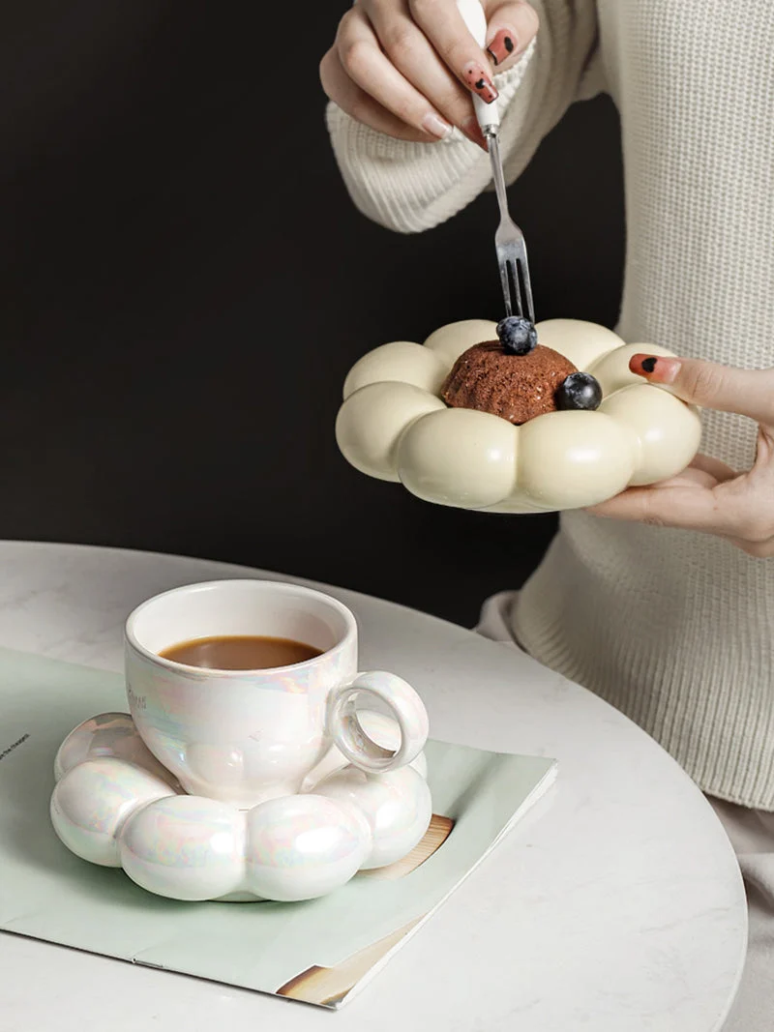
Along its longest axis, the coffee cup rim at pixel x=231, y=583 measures 85 millimetres.
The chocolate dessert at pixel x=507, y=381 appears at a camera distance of 817 millimetres.
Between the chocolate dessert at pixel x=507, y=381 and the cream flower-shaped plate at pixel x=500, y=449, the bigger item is the cream flower-shaped plate.
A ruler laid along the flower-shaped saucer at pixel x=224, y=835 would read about 132 millimetres.
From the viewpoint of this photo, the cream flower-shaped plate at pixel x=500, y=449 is 786 millimetres away.
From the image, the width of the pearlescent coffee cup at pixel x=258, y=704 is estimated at 110 millimetres.
